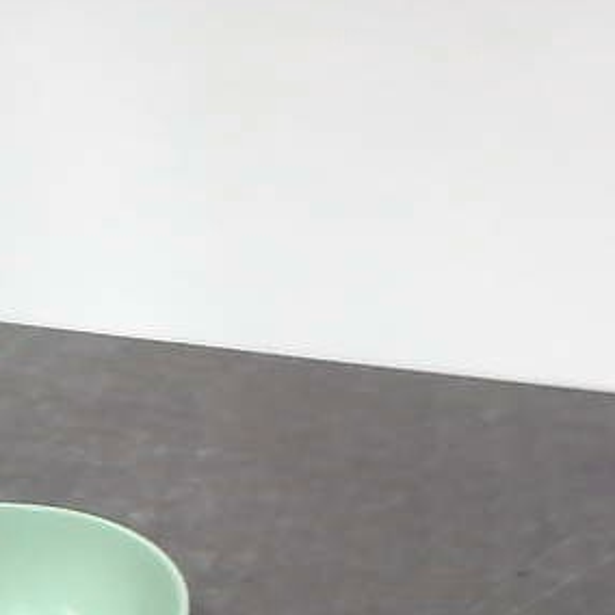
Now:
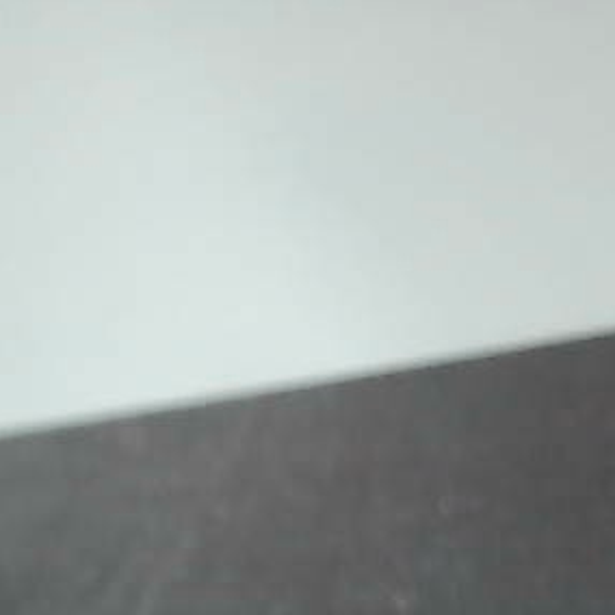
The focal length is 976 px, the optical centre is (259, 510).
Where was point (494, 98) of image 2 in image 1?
[345, 104]
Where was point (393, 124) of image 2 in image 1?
[247, 94]
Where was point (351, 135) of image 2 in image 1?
[205, 91]
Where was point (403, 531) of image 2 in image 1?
[155, 462]
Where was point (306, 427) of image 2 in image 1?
[78, 364]
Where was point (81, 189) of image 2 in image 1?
out of view
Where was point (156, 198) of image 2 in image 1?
out of view
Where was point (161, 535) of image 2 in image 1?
out of view
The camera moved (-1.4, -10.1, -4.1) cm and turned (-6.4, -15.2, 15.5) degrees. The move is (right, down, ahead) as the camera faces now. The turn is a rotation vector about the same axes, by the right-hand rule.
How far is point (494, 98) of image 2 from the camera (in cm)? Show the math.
Same point in image 1: (345, 104)
Lens distortion: small
Without the rotation = (345, 104) rotated by (6.4, 15.2, -15.5) degrees = (485, -99)
Disparity in y = -99 − 98 = -197 px
Pixels from centre = -99 − 510 = -609 px
Depth = (focal length × move down − pixels from centre × move ahead) / disparity = (976 × (-10.1) − (-609) × (-4.1)) / (-197) = (-9857.6 − 2496.9) / (-197) = -12354.5 / (-197) = 62.7 cm
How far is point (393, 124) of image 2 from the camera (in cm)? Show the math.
Same point in image 1: (247, 94)
Lens distortion: small
Without the rotation = (247, 94) rotated by (6.4, 15.2, -15.5) degrees = (378, -66)
Disparity in y = -66 − 124 = -190 px
Pixels from centre = -66 − 510 = -576 px
Depth = (focal length × move down − pixels from centre × move ahead) / disparity = (976 × (-10.1) − (-576) × (-4.1)) / (-190) = (-9857.6 − 2361.6) / (-190) = -12219.2 / (-190) = 64.3 cm
